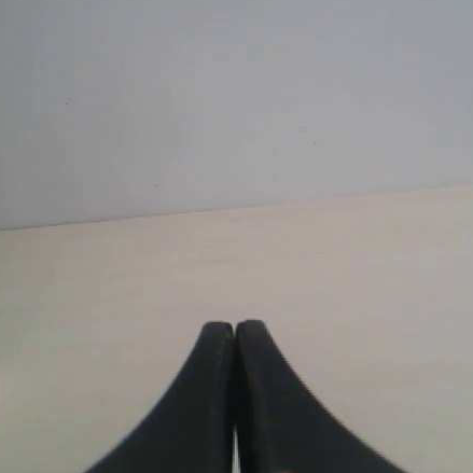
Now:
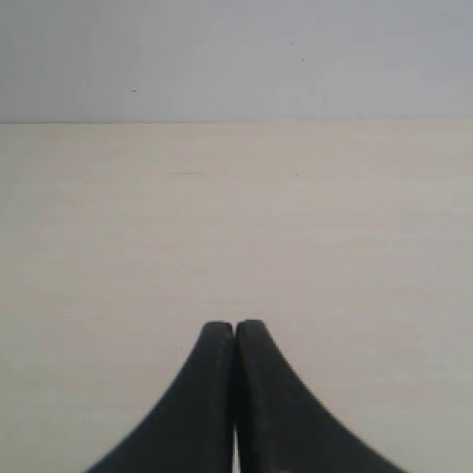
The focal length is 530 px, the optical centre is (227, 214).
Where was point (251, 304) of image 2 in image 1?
hidden
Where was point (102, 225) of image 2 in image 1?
[134, 322]
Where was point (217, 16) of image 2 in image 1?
[230, 113]
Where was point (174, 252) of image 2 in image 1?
hidden
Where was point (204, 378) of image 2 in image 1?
on the gripper
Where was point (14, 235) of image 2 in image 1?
[50, 338]
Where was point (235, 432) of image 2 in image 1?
on the gripper
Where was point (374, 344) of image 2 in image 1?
[414, 429]
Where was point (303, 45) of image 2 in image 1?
[314, 131]
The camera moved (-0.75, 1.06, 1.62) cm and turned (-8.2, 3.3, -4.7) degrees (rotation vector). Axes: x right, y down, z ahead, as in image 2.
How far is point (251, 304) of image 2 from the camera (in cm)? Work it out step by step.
Match in image 1: hidden, so can't triangulate
Depth: about 40.3 cm
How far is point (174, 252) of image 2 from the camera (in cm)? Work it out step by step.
Match in image 1: hidden, so can't triangulate
Depth: about 45.6 cm
